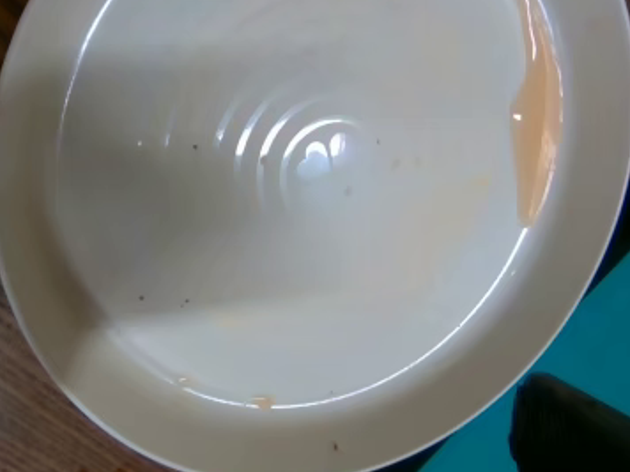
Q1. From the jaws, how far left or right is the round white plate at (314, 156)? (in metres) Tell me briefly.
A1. 0.024 metres right, roughly.

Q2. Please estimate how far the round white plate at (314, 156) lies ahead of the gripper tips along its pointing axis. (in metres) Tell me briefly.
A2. Roughly 0.091 metres.

